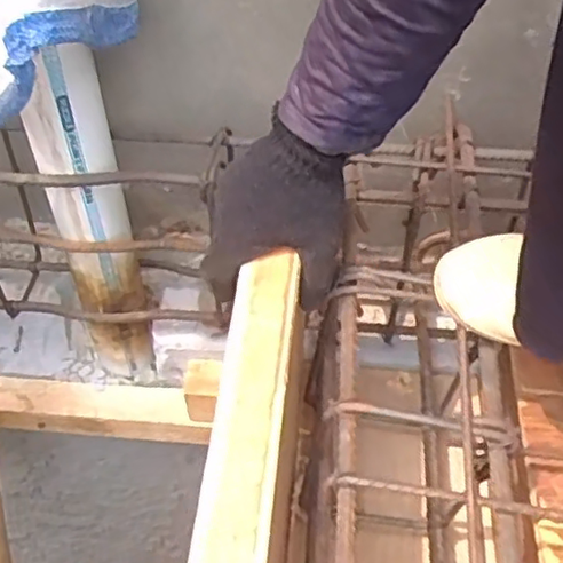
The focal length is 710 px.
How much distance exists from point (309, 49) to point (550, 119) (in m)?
0.170

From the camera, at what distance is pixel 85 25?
50.8 centimetres

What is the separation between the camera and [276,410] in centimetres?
47.5

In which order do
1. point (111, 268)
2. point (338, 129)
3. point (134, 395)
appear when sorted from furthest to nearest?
1. point (134, 395)
2. point (111, 268)
3. point (338, 129)

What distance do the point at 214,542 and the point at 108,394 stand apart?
1.807ft

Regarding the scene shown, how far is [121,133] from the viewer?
735mm

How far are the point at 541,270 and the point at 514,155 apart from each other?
0.272m

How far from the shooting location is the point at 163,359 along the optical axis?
2.955 ft

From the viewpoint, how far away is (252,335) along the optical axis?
0.505 m

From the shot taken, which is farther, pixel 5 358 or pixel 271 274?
pixel 5 358

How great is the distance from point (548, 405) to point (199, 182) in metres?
0.364

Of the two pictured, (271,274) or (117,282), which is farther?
(117,282)

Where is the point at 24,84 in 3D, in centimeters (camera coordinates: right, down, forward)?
(-19.0, -14.5, 50.3)

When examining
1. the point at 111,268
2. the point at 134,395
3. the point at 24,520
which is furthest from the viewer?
the point at 24,520

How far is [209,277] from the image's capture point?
0.537 m

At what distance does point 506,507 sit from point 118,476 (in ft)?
2.822

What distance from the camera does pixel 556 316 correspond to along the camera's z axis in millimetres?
487

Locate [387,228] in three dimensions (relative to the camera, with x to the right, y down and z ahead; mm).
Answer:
(129, -66, 878)

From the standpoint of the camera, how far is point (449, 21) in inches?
15.93

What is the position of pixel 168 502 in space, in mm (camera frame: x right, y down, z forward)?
(-199, 383, 1299)

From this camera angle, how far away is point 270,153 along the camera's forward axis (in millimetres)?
523

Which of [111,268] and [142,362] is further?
[142,362]

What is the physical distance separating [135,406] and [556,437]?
519 millimetres
